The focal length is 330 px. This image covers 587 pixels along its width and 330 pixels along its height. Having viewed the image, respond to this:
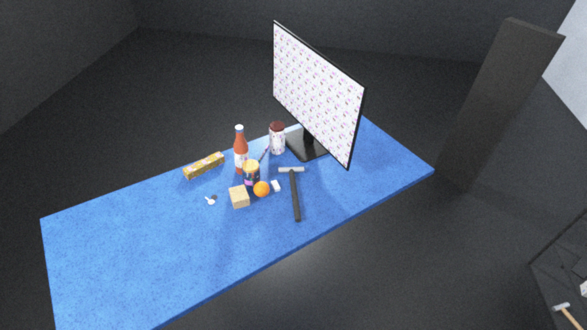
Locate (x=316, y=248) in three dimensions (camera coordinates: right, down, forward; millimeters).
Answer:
(157, 564, 2200)

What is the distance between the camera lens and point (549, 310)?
6.431 feet

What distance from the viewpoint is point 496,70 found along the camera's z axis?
2096 millimetres

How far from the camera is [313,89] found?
131.2cm

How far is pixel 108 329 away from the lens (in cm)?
92.5

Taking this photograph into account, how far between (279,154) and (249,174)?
245 mm

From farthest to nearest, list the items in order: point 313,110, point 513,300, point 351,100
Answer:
point 513,300 → point 313,110 → point 351,100

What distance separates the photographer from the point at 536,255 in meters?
2.117

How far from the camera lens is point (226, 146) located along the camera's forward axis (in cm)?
291.1

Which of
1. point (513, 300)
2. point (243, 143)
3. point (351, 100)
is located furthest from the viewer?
point (513, 300)

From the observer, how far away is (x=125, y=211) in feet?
4.005

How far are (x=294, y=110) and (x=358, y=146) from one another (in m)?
0.347

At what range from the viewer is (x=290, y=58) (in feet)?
4.549

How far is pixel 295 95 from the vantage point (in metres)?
1.460

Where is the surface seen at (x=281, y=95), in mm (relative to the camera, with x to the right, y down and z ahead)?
(-59, -335, 1582)

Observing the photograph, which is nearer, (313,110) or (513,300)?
(313,110)

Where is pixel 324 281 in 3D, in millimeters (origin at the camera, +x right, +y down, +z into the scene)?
(194, 729, 2031)

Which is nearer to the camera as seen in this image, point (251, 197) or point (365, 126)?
point (251, 197)

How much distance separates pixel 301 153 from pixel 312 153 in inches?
2.01

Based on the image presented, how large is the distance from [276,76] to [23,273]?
1.942 m

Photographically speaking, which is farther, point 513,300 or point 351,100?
point 513,300

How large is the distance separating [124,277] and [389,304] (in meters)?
1.514

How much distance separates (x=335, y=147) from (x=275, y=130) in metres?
0.269
